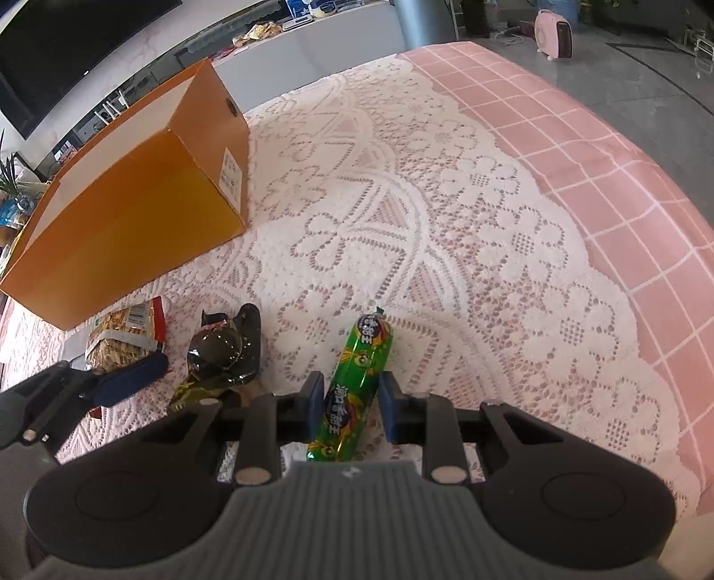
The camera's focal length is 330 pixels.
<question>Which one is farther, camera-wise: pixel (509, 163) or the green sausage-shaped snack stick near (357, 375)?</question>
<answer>pixel (509, 163)</answer>
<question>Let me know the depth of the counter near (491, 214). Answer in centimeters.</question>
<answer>20.5</answer>
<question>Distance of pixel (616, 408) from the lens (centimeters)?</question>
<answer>12.7</answer>
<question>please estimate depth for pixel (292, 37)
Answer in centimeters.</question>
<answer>112.6</answer>
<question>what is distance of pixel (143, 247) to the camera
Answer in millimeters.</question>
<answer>243</answer>
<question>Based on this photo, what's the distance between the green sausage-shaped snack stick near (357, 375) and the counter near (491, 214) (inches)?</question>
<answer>5.6</answer>
